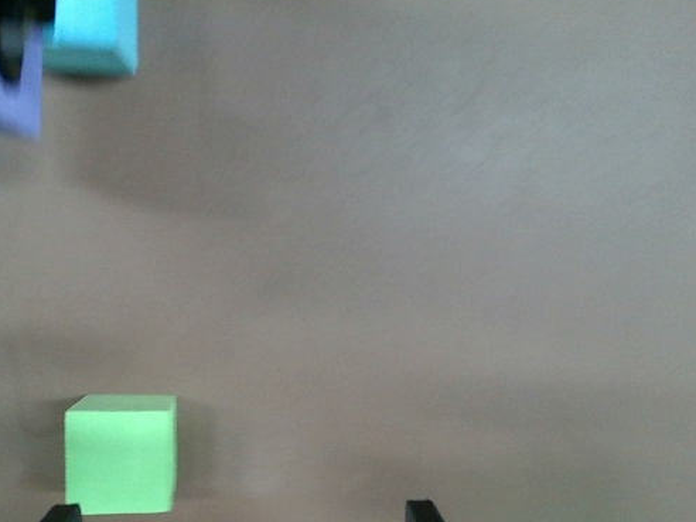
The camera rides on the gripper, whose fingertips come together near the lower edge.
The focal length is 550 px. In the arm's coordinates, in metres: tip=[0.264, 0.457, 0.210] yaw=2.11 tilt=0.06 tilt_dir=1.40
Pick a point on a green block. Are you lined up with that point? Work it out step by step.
Green block: pixel (120, 453)
Spot straight below the gripper: (249, 349)
Gap right in the image ~ -0.073 m
Gap up in the image ~ -0.044 m
Image right, in the arm's axes = (cos(yaw), sin(yaw)) = (cos(2.11), sin(2.11)) = (-0.513, 0.858)
Image up, in the arm's axes = (-sin(yaw), cos(yaw)) = (-0.858, -0.513)
Move = gap right * image right + gap up * image up = -0.073 * (-0.513, 0.858) + (-0.044) * (-0.858, -0.513) = (0.075, -0.040) m
Target = tip + move = (0.264, 0.457) + (0.075, -0.040) = (0.339, 0.417) m
Length of the move = sqrt(0.075**2 + (-0.040)**2) = 0.085 m
Lined up (within 0.02 m)? 0.085 >= 0.02, so no
